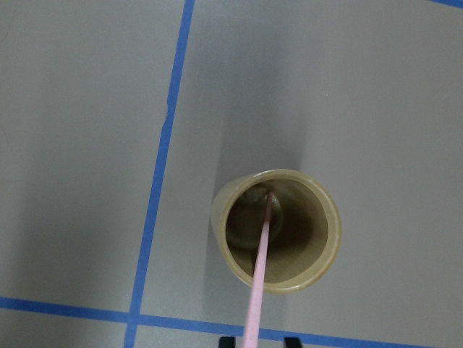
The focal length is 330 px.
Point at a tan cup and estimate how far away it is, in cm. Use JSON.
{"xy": [333, 225], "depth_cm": 22.5}
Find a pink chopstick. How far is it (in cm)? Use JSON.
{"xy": [262, 254], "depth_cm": 23.4}
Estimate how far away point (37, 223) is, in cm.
32.2
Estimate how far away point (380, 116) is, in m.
0.372
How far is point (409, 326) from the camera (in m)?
0.359
